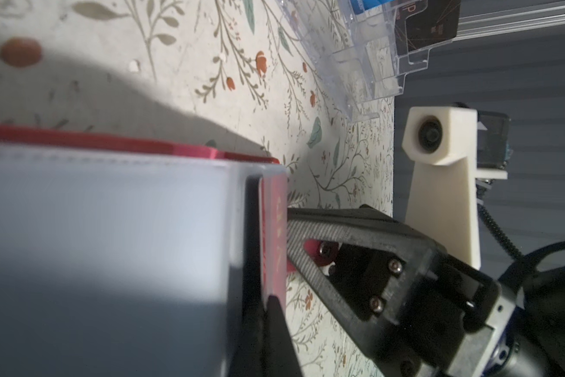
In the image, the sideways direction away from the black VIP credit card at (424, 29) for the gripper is left.
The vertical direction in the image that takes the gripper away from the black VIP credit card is down.
